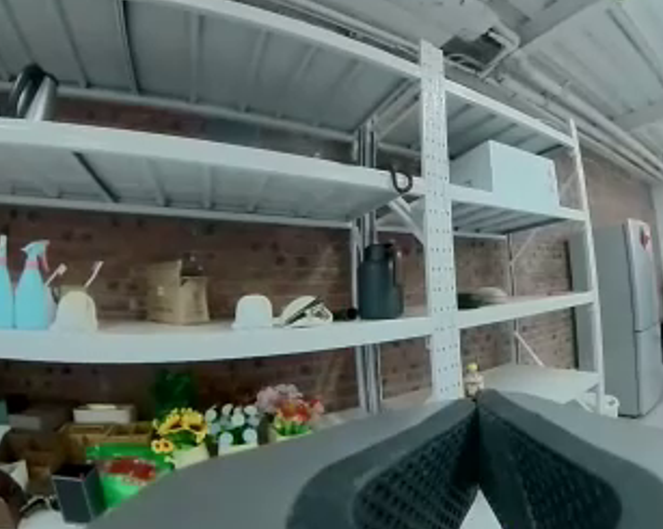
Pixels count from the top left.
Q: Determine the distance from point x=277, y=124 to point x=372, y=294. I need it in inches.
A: Around 36.7 in.
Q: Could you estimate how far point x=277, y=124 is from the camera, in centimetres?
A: Around 144.8 cm.
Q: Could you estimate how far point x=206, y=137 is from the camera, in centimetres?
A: Around 142.1 cm.
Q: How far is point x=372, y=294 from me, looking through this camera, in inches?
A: Around 37.1 in.
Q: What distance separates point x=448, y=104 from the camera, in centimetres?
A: Around 118.6 cm.
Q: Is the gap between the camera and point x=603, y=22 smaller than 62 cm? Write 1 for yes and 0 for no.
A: 0
